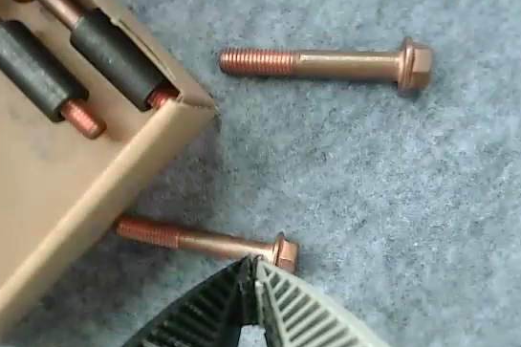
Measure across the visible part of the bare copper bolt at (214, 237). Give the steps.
Physical size ≈ 7.4 cm
Endpoints: (120, 218), (296, 254)
Size in pixels = √((296 - 120)² + (254 - 218)²) = 180 px
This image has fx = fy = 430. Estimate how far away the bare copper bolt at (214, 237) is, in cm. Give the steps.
Distance from the camera = focal length · physical size / size in pixels = 430 · 7.4 / 180 = 17.7 cm
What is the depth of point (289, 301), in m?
0.110
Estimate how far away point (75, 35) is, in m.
0.149
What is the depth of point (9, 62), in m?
0.153
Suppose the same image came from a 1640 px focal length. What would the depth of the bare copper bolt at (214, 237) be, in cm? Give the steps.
Distance from the camera = focal length · physical size / size in pixels = 1640 · 7.4 / 180 = 67.4 cm
